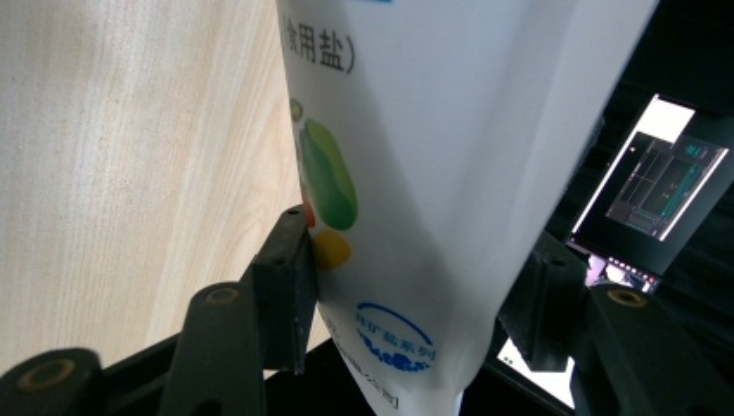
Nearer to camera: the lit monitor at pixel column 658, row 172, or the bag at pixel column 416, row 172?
The bag.
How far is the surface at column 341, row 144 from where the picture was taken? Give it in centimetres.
6.4 cm, roughly.
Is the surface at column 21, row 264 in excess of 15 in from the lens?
No
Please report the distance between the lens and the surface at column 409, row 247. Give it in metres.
Approximately 0.068 m.
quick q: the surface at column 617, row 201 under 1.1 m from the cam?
No
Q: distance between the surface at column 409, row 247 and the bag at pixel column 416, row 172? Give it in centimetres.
Around 1.5 cm.
